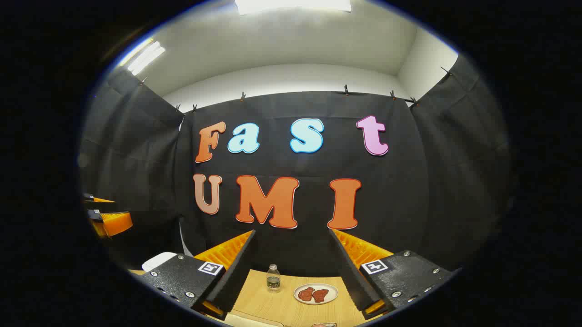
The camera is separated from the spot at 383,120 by 0.749 metres.
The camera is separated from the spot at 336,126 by 0.780 metres.
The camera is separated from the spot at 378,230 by 0.582 metres.
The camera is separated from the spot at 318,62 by 1.418 metres.
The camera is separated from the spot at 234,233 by 0.724 metres.
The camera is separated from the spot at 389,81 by 1.238 metres.
